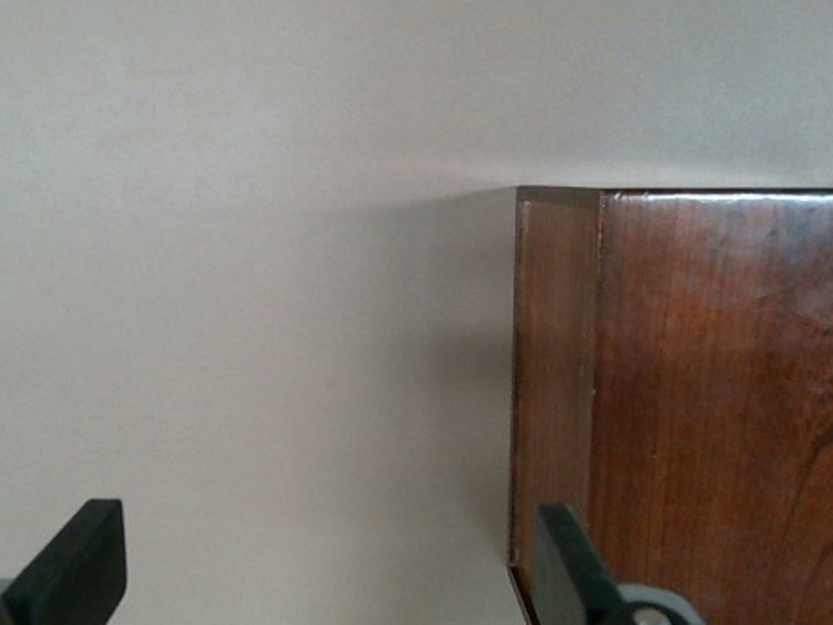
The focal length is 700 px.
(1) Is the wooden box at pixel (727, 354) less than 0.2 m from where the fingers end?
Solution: nope
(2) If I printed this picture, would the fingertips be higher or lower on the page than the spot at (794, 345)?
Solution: lower
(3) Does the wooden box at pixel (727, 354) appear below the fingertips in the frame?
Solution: nope
